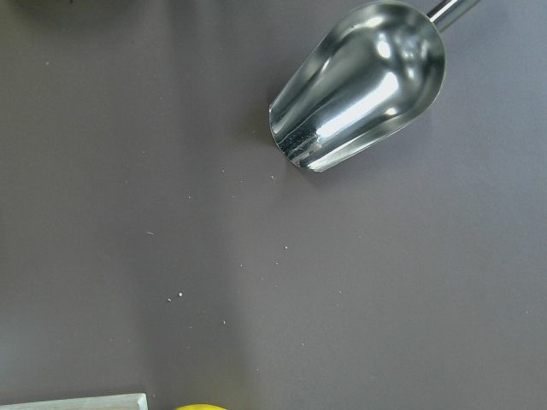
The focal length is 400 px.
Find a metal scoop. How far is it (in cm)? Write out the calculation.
Position in the image: (373, 74)
Edges: (331, 32), (421, 113)
Size in the image = √((421 − 331)² + (113 − 32)²) = 121 px
Physical size ≈ 9.4 cm
Distance = focal length × physical size ÷ size in the image = 400 × 9.4 ÷ 121 = 31.1 cm
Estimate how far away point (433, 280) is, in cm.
34.5
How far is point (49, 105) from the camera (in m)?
0.348
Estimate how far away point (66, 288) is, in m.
0.351
